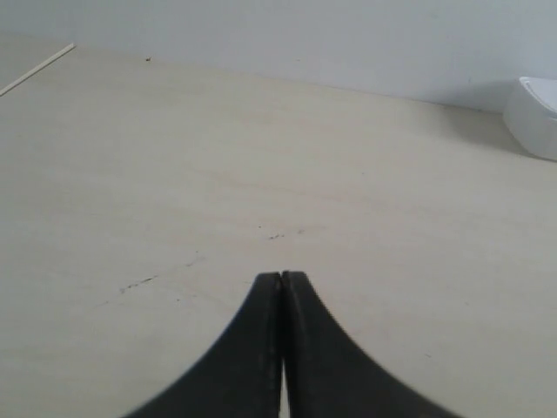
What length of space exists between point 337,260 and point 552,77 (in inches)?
18.67

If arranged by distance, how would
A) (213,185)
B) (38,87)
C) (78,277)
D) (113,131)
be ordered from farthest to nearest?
1. (38,87)
2. (113,131)
3. (213,185)
4. (78,277)

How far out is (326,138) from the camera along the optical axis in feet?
1.75

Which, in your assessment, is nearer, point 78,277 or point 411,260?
point 78,277

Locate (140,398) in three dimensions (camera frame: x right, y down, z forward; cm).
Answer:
(-8.1, 12.3, 25.6)

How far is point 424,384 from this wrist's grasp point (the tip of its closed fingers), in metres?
0.21

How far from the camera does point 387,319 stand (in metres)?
0.32

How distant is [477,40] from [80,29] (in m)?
0.58

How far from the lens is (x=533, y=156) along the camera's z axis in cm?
56.0

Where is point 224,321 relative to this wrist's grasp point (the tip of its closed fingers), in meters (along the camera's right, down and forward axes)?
(-0.039, 0.061, 0.184)

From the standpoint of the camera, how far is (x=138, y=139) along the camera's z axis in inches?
18.85

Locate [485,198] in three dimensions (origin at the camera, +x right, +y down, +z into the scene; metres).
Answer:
(0.226, 0.010, 0.468)

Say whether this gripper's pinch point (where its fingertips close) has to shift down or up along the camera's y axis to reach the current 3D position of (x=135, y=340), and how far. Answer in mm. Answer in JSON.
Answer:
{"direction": "down", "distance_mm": 68}

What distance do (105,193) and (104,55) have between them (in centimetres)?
34.3

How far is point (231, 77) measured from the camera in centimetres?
64.6

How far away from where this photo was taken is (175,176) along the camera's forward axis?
17.04 inches

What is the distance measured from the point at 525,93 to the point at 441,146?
0.15 metres

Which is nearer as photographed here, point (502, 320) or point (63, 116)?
point (502, 320)

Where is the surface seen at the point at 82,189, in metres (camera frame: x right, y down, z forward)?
(-0.181, 0.000, 0.400)

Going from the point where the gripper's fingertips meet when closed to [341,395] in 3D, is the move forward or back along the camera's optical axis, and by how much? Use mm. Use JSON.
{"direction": "back", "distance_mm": 57}

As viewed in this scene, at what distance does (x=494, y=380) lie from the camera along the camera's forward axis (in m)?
0.29

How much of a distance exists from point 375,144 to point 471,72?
210 millimetres

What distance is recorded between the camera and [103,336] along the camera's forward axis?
0.28 meters

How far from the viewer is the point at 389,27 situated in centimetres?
59.6

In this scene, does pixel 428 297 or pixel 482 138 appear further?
pixel 482 138

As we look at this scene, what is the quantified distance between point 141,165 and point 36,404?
24.4cm

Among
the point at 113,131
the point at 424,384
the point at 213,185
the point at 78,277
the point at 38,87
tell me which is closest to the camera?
the point at 424,384
